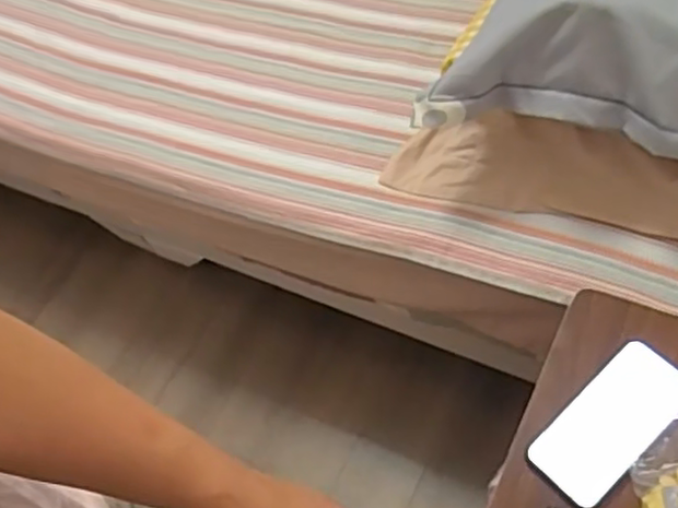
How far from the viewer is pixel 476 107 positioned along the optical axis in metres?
0.76

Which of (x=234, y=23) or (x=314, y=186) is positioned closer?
(x=314, y=186)

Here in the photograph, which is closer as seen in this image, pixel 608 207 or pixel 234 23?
pixel 608 207

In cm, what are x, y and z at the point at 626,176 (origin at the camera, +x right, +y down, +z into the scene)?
(31.3, -8.5, 77.2)

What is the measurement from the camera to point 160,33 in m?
1.13

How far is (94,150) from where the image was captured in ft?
3.44

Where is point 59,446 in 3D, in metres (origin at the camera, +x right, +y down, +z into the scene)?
(-0.140, 0.097, 0.374)

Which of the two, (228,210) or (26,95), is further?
(26,95)

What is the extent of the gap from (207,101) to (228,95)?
1.22 inches

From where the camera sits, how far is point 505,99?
2.430 feet

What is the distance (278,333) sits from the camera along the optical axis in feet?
4.95

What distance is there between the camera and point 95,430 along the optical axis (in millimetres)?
375

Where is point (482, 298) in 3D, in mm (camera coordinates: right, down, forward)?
(171, 53, 850)

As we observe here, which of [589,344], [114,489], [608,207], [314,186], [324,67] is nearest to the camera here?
[114,489]

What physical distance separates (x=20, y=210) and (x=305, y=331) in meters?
0.65

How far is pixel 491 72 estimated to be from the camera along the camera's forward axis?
0.74 metres

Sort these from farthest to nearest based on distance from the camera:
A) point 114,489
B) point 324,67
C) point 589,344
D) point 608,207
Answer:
1. point 324,67
2. point 608,207
3. point 589,344
4. point 114,489

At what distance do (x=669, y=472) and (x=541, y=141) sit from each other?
40.0cm

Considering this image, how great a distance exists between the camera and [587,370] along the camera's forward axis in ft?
2.16

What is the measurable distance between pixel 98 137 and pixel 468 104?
0.56 meters

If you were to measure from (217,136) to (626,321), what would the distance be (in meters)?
0.60

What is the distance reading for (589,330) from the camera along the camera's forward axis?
2.204 ft

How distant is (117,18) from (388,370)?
2.551ft
